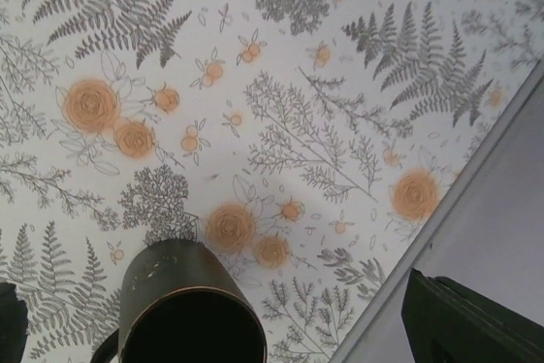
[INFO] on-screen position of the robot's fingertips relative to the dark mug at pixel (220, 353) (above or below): above
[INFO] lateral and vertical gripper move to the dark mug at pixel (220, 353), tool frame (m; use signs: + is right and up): [-0.002, -0.157]
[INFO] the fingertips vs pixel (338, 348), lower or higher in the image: higher
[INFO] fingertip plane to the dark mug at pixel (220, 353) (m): 0.115
